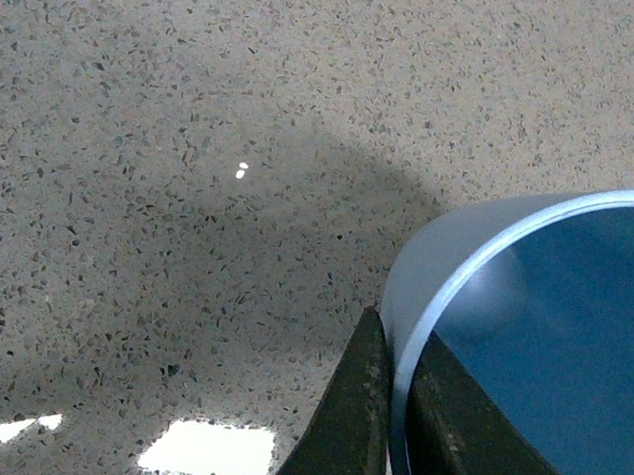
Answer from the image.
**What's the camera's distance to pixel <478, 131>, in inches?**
Pixel <478, 131> sits about 8.8 inches away.

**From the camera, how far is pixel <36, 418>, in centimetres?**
Pixel <36, 418> sits about 14.9 centimetres away.

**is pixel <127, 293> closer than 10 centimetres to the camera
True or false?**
false

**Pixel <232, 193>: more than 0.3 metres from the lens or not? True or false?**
false

